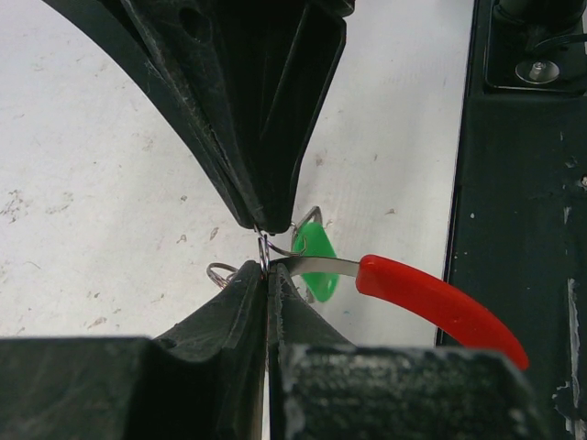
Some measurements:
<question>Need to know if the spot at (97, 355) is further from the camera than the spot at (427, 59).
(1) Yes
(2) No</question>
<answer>2</answer>
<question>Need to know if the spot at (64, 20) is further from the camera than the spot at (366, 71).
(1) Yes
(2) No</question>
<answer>1</answer>
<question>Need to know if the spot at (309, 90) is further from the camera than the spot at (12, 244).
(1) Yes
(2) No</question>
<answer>2</answer>
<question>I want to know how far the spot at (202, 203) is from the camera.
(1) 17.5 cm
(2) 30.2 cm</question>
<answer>2</answer>
